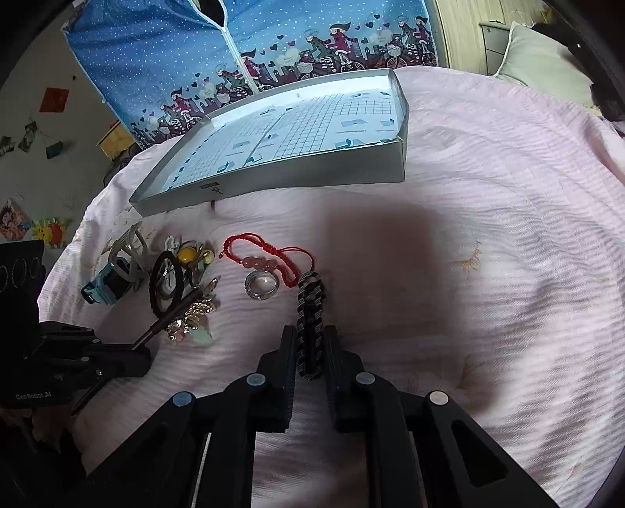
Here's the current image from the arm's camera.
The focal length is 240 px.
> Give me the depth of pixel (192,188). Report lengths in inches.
Pixel (192,188) sits about 8.1 inches away.
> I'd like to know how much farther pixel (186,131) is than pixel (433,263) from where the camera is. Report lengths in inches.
Pixel (186,131) sits 30.9 inches further back.
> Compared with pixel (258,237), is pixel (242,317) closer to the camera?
Yep
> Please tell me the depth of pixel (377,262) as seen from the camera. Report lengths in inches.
It's roughly 5.0 inches from the lens.
